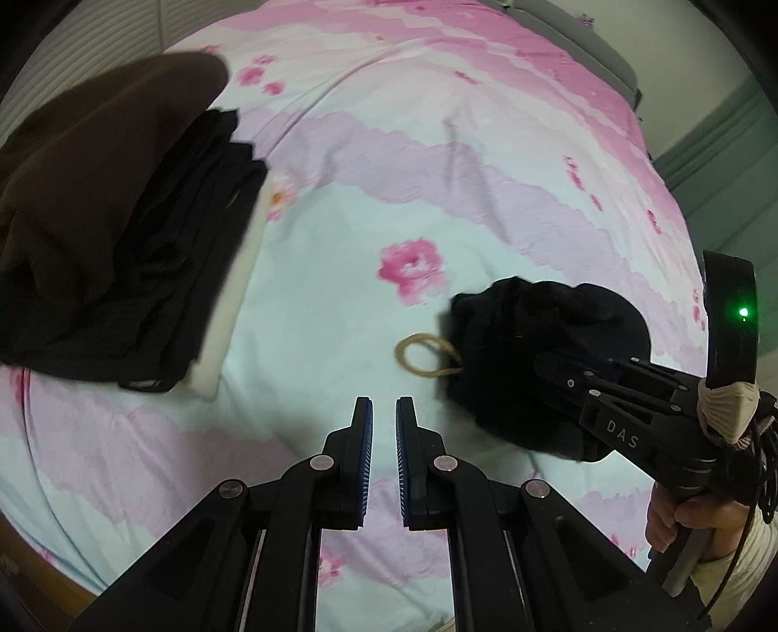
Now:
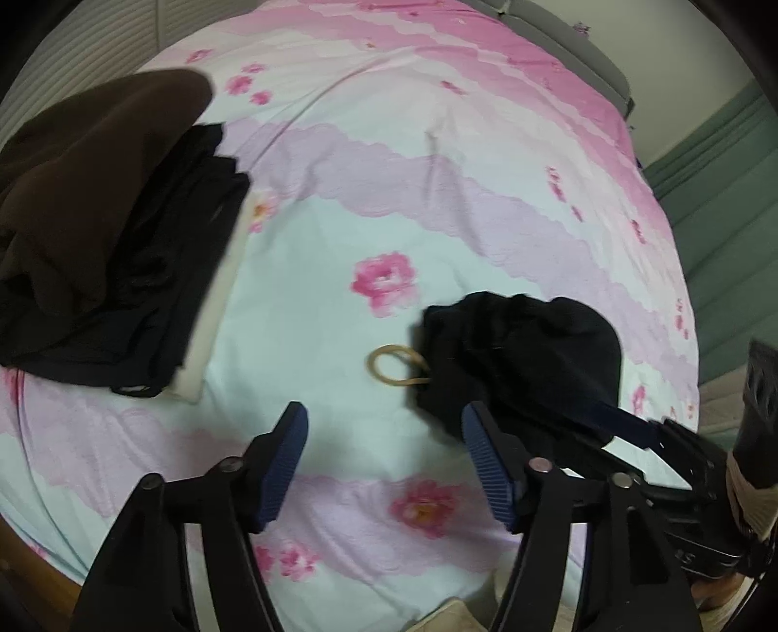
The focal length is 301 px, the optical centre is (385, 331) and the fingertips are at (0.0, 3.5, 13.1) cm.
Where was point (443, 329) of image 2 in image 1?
[473, 317]
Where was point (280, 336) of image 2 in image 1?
[303, 326]
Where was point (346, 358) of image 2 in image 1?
[374, 349]
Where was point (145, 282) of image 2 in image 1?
[156, 268]
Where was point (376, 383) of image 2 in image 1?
[406, 375]
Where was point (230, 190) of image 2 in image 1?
[246, 176]
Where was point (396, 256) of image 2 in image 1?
[422, 243]
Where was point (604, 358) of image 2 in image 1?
[630, 347]
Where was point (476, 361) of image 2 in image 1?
[507, 350]
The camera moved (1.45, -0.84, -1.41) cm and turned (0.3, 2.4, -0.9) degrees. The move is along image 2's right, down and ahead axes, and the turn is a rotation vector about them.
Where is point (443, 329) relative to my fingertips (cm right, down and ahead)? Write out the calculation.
Same point in image 1: (473, 317)
Lens distortion: too large to triangulate
Estimated depth ≈ 26.1 cm
Right of the camera = (x − centre x) × depth ÷ focal length = (443 − 385) × 26.1 ÷ 301 = 5.0 cm
Down from the camera = (y − centre y) × depth ÷ focal length = (329 − 331) × 26.1 ÷ 301 = -0.2 cm
From the fingertips = (right, down, depth) − fingertips = (5.0, -0.2, 26.1) − (0.0, 3.5, 13.1) = (5.0, -3.7, 13.0) cm
Between the fingers? no
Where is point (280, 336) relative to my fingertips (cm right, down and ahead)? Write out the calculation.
Same point in image 1: (303, 326)
Lens distortion: small
With the camera's turn undone = (303, 326) rotated by (-0.3, -2.4, 0.9) degrees = (289, 326)
Shift in y = 326 − 336 = -10 px
Pixels from centre = 326 − 331 = -5 px
Depth = (focal length × move down − pixels from centre × move ahead) ÷ shift = (301 × (-0.84) − (-5) × (-1.41)) ÷ (-10) = (-252.84 − 7.05) ÷ (-10) = -259.89 ÷ (-10) = 26.0 cm
Right of the camera ≈ -9.5 cm
Down from the camera ≈ 0.5 cm
From the fingertips = (right, down, depth) − fingertips = (-9.5, 0.5, 26.0) − (0.0, 3.5, 13.1) = (-9.5, -3.0, 12.9) cm
Between the fingers? no
